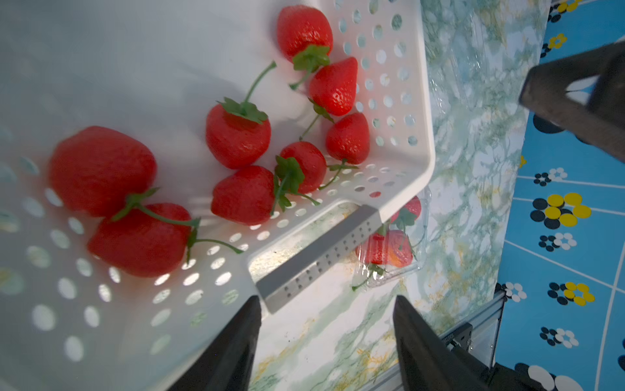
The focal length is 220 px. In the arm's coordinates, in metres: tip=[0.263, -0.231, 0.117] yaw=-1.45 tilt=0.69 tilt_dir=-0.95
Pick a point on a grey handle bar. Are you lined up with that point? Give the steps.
Grey handle bar: at (318, 251)
Spot straight below the gripper: (298, 284)
Offset right in the picture ≈ 0.015 m
Offset up in the picture ≈ 0.011 m
Picture right, in the arm's axes = (cos(yaw), sin(yaw)) = (cos(-1.45), sin(-1.45)) = (0.121, -0.993)
Picture up, in the arm's axes = (-sin(yaw), cos(yaw)) = (0.993, 0.121)
Move = offset right × picture right + offset up × picture up = 0.015 × (0.121, -0.993) + 0.011 × (0.993, 0.121) = (0.013, -0.014) m
Target = tip + move = (0.263, -0.231) + (0.013, -0.014) = (0.276, -0.245) m
Distance to move = √(0.013² + (-0.014)²) = 0.019 m
Lined up (within 0.02 m)? 0.019 < 0.02, so yes
